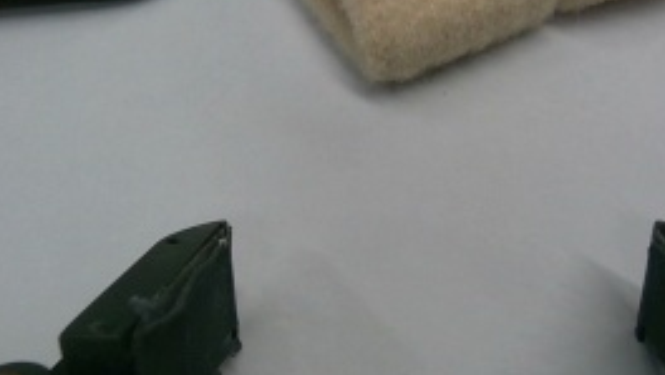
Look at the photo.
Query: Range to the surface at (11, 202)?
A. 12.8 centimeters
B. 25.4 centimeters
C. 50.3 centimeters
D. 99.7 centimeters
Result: A
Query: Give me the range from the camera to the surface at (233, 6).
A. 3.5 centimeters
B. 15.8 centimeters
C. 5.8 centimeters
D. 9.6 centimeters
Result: B
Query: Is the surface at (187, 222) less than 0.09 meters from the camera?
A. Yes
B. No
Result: B
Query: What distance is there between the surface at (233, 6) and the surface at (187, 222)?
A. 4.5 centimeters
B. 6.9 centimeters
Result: B
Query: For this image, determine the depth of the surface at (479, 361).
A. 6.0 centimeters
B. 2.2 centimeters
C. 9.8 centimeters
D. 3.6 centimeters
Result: C
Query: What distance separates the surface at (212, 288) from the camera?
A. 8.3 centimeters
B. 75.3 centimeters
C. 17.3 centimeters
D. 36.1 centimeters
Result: A
